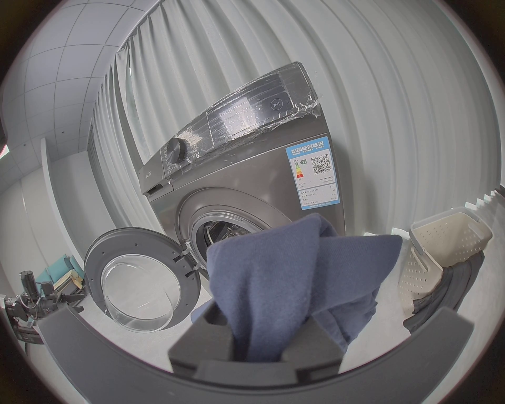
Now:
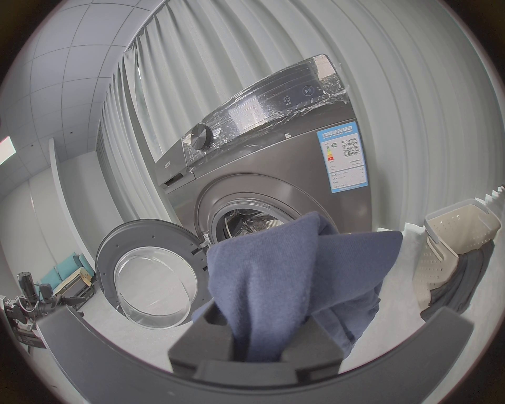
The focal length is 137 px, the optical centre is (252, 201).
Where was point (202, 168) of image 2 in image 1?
[179, 180]
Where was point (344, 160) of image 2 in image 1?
[314, 177]
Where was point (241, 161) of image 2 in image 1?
[213, 176]
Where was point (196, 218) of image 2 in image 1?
[178, 226]
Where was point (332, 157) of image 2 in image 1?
[301, 174]
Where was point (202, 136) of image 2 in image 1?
[176, 150]
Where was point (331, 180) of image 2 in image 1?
[301, 197]
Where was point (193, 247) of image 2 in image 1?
[175, 255]
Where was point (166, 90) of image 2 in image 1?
[156, 92]
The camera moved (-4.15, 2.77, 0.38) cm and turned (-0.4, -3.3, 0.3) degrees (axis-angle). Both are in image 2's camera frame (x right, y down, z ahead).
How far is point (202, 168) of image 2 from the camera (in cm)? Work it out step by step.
In image 1: (179, 180)
Lens distortion: too large to triangulate
Depth by eye ≈ 32.6 cm
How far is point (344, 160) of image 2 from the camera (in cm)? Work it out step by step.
In image 1: (314, 177)
Lens distortion: too large to triangulate
Depth by eye ≈ 19.5 cm
